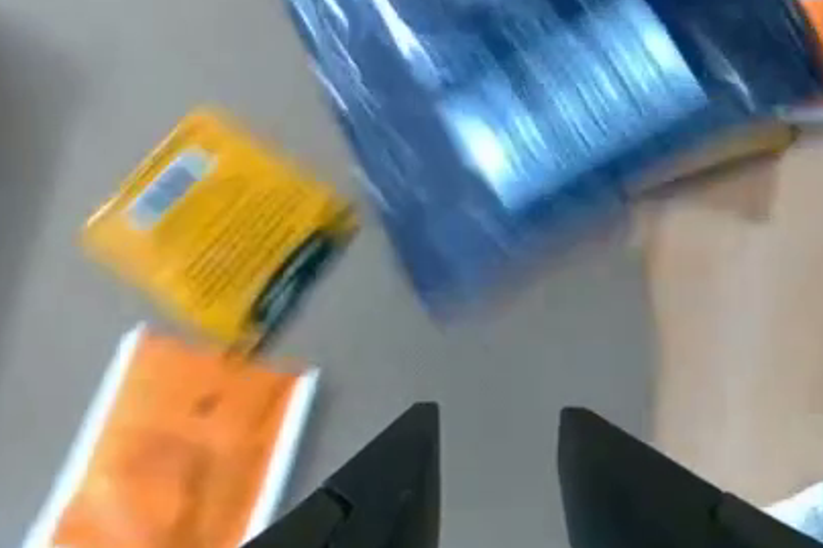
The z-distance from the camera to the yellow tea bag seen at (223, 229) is 21.5cm.
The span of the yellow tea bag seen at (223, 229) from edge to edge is 7.0cm.
